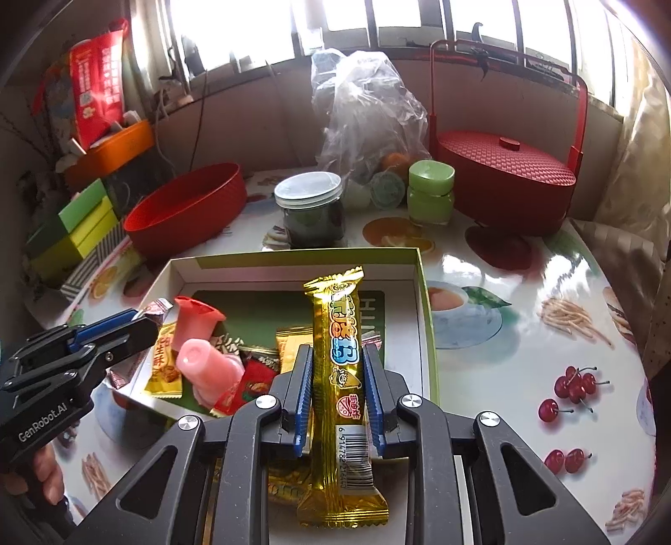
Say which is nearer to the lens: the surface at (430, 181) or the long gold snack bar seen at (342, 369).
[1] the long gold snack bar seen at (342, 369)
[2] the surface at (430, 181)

1

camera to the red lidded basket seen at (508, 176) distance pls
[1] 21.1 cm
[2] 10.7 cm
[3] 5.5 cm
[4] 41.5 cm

1

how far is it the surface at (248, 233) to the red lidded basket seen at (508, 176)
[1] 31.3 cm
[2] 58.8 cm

1

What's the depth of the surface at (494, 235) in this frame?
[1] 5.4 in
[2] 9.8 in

2

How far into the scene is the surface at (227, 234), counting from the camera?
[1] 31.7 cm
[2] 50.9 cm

1

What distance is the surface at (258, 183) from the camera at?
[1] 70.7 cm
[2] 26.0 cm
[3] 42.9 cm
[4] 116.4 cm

3

